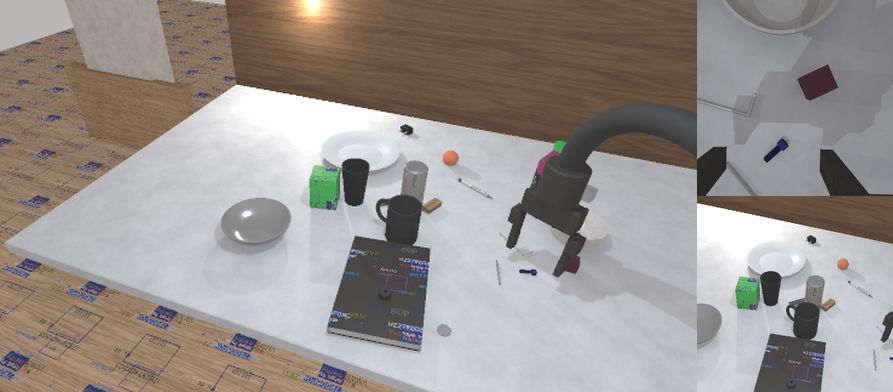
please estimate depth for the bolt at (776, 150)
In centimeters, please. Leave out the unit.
16.1
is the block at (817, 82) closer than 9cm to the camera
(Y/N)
N.
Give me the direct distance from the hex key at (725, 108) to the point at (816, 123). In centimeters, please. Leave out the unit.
11.3
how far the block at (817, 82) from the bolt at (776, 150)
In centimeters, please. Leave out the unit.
9.1
